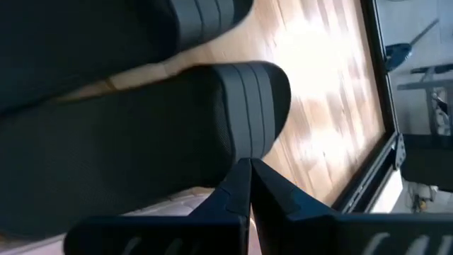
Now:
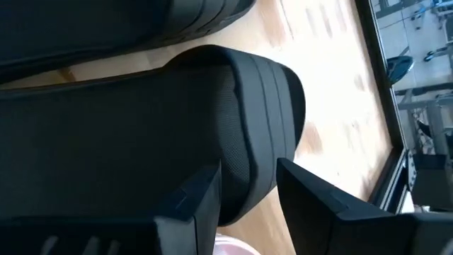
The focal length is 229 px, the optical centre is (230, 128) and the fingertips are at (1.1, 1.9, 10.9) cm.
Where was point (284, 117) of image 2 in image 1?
[265, 113]
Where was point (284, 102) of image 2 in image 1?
[265, 100]
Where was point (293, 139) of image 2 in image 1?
[273, 130]
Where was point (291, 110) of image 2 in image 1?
[272, 105]
